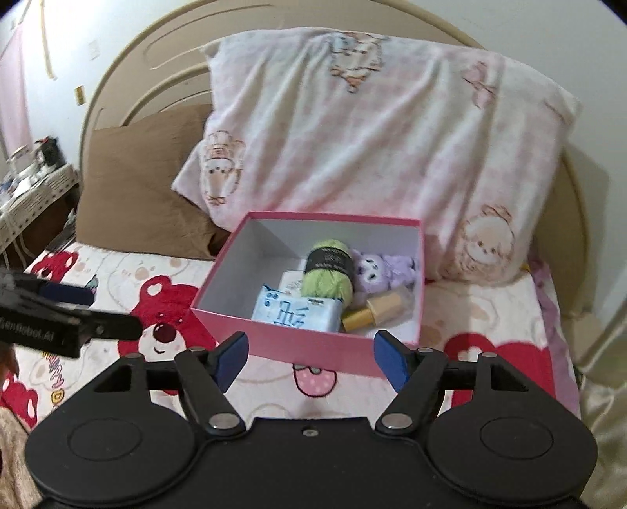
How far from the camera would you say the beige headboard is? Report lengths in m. I'd say 0.553 m.
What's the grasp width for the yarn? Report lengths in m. Roughly 0.072 m.
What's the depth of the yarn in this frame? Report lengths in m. About 0.403 m.
